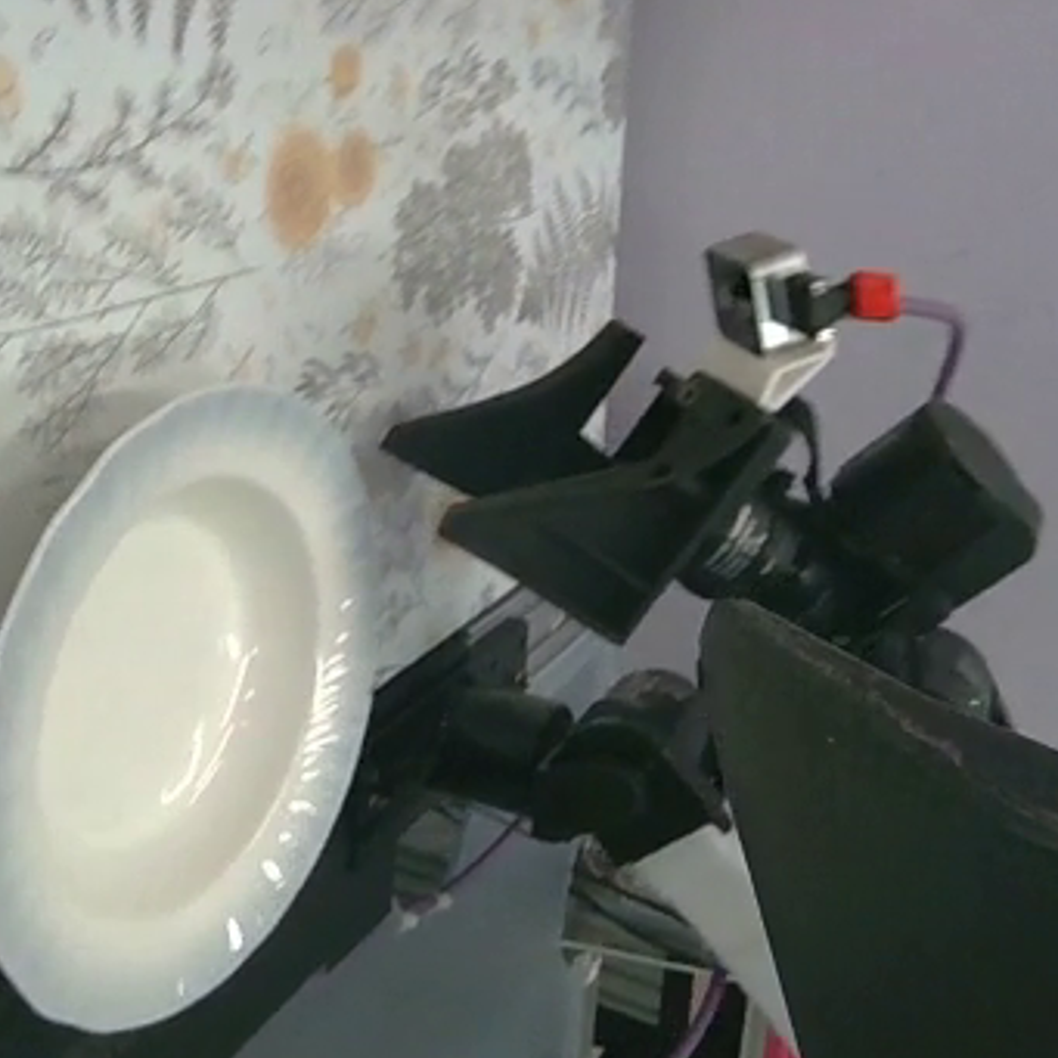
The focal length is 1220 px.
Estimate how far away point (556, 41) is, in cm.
65.4
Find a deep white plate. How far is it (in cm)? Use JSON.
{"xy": [181, 665], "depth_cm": 44.6}
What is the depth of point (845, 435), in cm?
78.0
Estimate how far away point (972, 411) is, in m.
0.738
